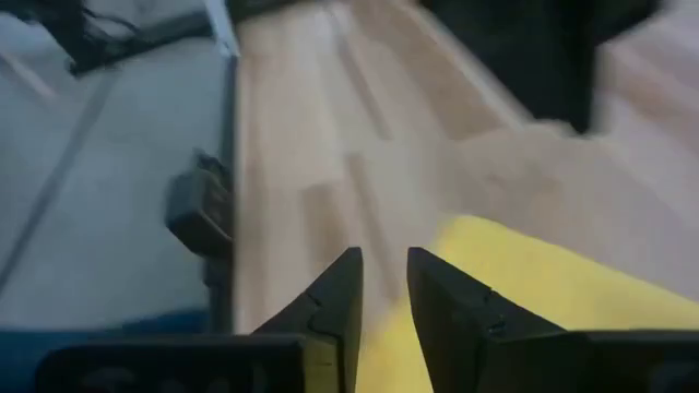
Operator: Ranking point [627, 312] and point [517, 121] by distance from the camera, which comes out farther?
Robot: Point [517, 121].
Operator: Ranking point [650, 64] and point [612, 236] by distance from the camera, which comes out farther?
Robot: Point [650, 64].
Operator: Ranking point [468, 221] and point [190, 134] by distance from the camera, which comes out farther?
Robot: Point [190, 134].
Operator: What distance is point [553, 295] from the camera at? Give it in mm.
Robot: 175 mm.
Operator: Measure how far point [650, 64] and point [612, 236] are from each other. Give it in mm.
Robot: 193 mm.
